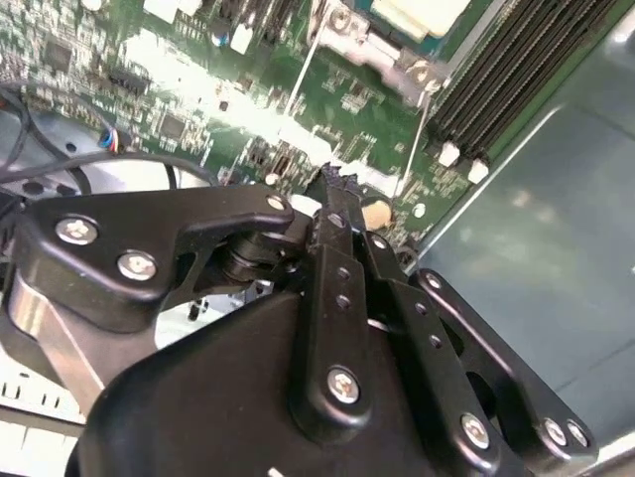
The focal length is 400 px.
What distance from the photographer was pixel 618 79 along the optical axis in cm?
17.1

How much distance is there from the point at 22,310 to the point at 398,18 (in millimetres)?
174

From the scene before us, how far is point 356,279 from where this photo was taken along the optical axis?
0.320ft

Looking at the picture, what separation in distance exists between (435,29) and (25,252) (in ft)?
0.58

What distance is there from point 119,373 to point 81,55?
0.18 metres

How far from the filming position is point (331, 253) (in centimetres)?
10.4

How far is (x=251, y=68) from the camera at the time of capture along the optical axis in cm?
18.9

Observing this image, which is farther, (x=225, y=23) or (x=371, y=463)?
(x=225, y=23)

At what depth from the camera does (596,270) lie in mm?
145

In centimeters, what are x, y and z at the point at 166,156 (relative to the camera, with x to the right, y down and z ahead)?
(-7.9, -4.2, 20.7)

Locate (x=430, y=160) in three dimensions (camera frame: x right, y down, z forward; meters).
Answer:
(0.064, -0.042, 0.218)

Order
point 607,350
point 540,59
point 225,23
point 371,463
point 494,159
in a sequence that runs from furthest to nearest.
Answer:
point 494,159 → point 540,59 → point 225,23 → point 607,350 → point 371,463

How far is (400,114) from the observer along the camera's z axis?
203mm

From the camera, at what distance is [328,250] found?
0.10 m

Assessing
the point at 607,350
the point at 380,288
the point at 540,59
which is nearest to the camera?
the point at 380,288

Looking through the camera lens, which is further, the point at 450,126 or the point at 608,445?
the point at 450,126

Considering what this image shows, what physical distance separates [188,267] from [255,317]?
2.5cm

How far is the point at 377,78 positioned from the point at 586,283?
12.8 centimetres

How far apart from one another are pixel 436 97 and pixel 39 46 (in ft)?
0.62

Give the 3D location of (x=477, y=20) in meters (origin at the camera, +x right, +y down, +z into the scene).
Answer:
(0.074, -0.098, 0.177)

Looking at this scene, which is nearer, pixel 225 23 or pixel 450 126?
pixel 225 23

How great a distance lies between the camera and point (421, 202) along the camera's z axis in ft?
0.77

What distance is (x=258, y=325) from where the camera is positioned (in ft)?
0.25
